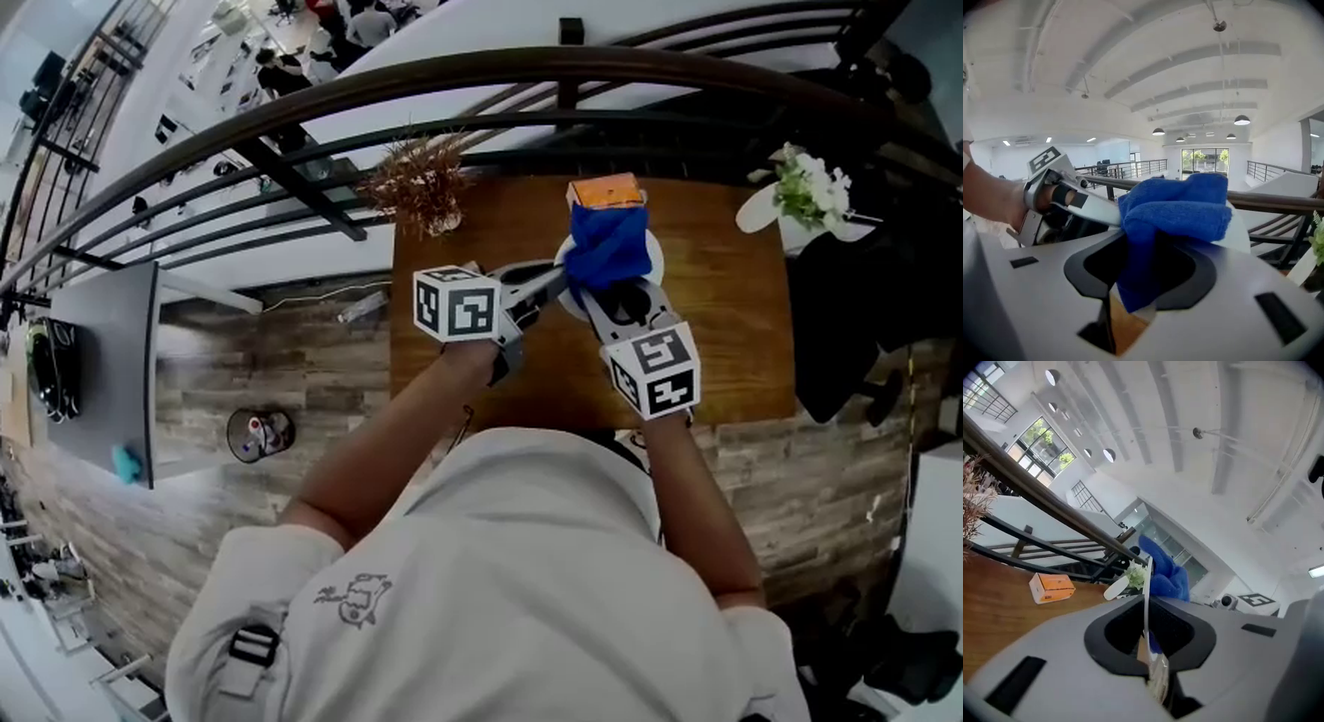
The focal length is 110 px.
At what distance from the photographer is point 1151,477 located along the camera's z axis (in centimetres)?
355.6

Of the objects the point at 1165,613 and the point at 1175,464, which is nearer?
the point at 1165,613

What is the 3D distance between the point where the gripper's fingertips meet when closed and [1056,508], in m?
0.464

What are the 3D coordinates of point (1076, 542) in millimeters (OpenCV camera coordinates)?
(-1451, 19, 2080)

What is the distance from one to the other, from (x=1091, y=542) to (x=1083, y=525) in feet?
7.154

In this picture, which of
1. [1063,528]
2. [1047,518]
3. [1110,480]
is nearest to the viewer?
[1047,518]

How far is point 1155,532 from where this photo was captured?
4.943m

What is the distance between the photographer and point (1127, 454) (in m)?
4.232

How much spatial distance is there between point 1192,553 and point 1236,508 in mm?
2297

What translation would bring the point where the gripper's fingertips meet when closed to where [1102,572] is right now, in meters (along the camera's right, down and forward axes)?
(-0.371, 0.213, 0.770)

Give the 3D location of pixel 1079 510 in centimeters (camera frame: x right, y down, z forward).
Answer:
(-119.6, -58.7, 176.9)

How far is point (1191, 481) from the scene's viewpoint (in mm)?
2914

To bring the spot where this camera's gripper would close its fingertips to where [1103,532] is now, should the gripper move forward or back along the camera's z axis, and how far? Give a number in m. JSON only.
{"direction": "forward", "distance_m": 0.506}

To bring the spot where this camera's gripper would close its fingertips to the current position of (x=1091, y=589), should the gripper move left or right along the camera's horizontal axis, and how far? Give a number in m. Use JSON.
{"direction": "left", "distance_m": 0.326}

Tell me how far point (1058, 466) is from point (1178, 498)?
684.0 centimetres

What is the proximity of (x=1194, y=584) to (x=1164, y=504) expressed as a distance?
3.119 meters

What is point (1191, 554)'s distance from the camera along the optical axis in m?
4.043

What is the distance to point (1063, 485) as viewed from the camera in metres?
5.215

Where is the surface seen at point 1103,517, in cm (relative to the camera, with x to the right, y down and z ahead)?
(-90.1, -52.8, 226.1)

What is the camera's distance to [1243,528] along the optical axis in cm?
194.7

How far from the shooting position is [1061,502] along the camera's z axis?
1.170 feet

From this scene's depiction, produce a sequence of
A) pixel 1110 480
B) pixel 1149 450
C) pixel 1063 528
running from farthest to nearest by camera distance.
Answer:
1. pixel 1110 480
2. pixel 1149 450
3. pixel 1063 528

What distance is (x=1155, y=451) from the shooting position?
10.248 ft

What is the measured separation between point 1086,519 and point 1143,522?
448.8 centimetres

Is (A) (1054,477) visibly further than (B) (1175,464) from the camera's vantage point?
Yes

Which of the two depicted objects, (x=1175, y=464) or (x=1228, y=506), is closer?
(x=1228, y=506)

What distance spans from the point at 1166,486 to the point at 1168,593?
363.3cm
